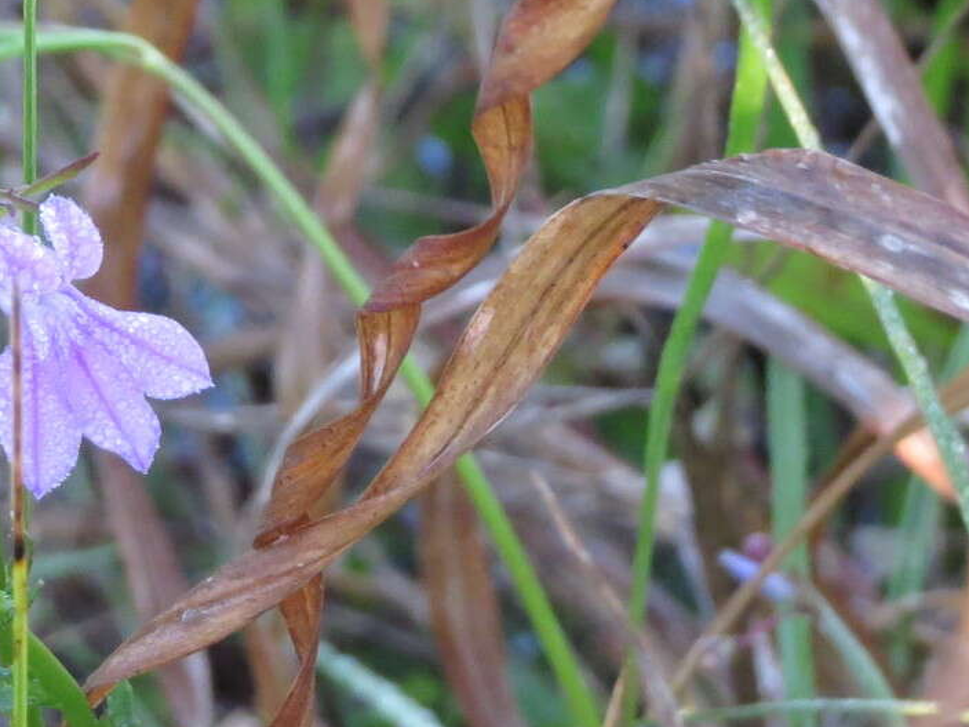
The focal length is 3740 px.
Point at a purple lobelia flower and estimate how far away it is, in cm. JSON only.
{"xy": [57, 329], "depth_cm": 26.2}
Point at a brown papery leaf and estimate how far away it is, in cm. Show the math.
Location: (553, 305)
Endpoints: (87, 679), (943, 204)
Apparent size = √((943 - 87)² + (679 - 204)²) = 979 px
True size ≈ 6.2 cm
Depth = focal length × true size / apparent size = 3740 × 6.2 / 979 = 23.7 cm
